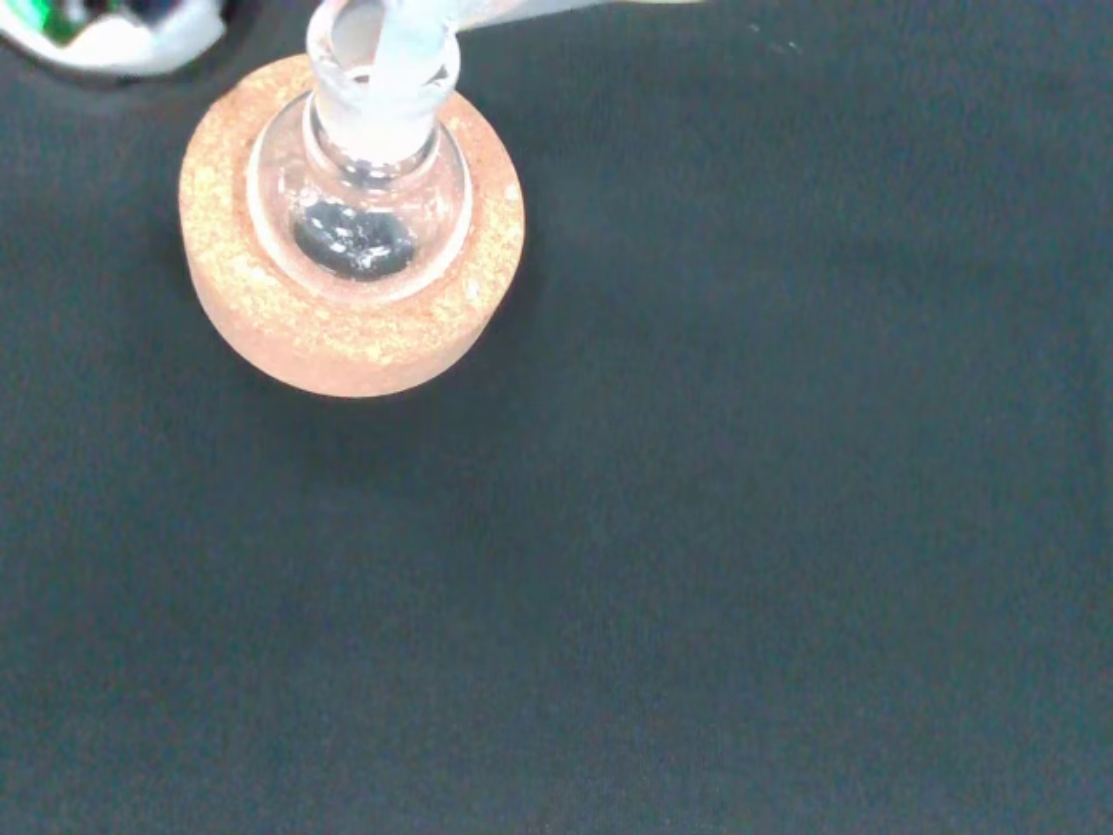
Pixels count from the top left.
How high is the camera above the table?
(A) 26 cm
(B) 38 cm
(A)
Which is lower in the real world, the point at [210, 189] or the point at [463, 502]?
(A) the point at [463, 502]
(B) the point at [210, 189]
(A)
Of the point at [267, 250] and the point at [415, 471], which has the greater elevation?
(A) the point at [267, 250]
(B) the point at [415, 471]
(A)
